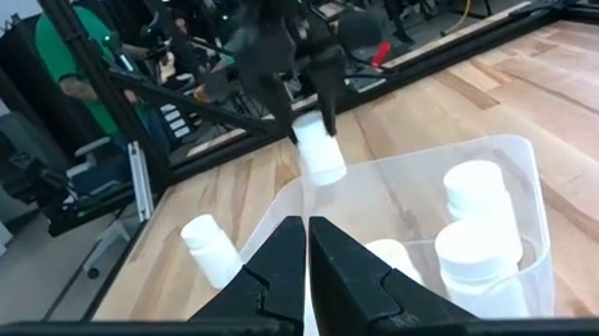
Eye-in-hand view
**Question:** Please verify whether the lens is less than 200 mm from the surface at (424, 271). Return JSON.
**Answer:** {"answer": false}

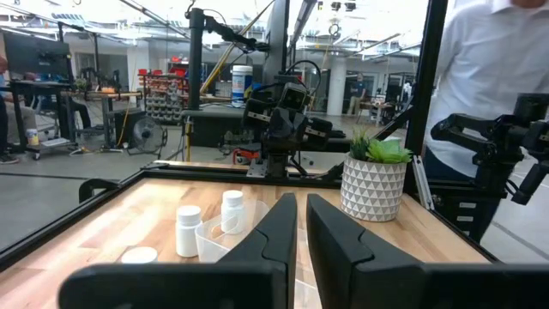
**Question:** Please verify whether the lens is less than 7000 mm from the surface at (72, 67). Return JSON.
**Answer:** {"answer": true}

